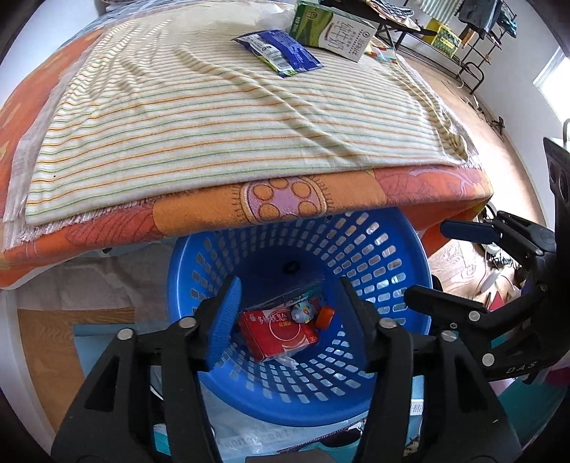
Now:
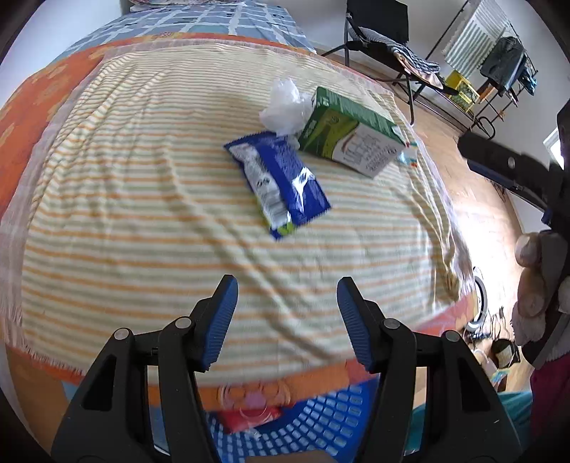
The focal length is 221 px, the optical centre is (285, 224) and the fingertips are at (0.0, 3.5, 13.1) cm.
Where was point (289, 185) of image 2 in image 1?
[287, 49]
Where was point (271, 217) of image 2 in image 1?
[276, 65]
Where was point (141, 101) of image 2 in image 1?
[153, 36]
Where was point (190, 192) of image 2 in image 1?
[207, 61]
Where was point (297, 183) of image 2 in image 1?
[293, 49]
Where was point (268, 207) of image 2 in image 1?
[273, 60]
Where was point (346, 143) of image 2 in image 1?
[327, 32]
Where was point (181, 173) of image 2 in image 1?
[198, 55]
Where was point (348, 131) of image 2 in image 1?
[327, 22]
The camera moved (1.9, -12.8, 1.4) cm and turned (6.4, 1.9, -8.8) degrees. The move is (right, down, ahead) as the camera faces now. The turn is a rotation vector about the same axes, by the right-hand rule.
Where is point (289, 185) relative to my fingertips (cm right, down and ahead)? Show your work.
Same point in image 1: (287, 49)
Lens distortion: too large to triangulate
Estimated depth ≈ 18.3 cm
Right of the camera = (x − centre x) × depth / focal length = (289 − 285) × 18.3 / 221 = 0.3 cm
Down from the camera = (y − centre y) × depth / focal length = (185 − 224) × 18.3 / 221 = -3.2 cm
From the fingertips = (right, down, depth) − fingertips = (0.3, -3.2, 18.3) − (0.0, 3.5, 13.1) = (0.3, -6.7, 5.2) cm
Between the fingers? no
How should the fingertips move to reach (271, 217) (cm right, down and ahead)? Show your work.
Same point in image 1: (276, 65)
Lens distortion: too large to triangulate
Estimated depth ≈ 17.5 cm
Right of the camera = (x − centre x) × depth / focal length = (271 − 285) × 17.5 / 221 = -1.1 cm
Down from the camera = (y − centre y) × depth / focal length = (217 − 224) × 17.5 / 221 = -0.6 cm
From the fingertips = (right, down, depth) − fingertips = (-1.1, -0.6, 17.5) − (0.0, 3.5, 13.1) = (-1.1, -4.1, 4.4) cm
Between the fingers? no
